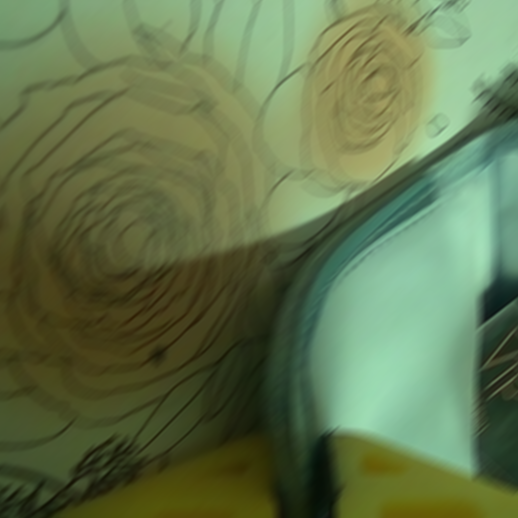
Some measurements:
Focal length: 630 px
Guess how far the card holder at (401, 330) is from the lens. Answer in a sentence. The photo places the card holder at (401, 330) at a depth of 10.4 cm.
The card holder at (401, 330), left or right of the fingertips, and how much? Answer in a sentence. Measured sideways from the fingers, the position of the card holder at (401, 330) is 1.6 cm right.
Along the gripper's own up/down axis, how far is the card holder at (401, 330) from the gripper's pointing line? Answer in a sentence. Relative to where the jaws point in the wrist view, the card holder at (401, 330) is 1.2 cm up.
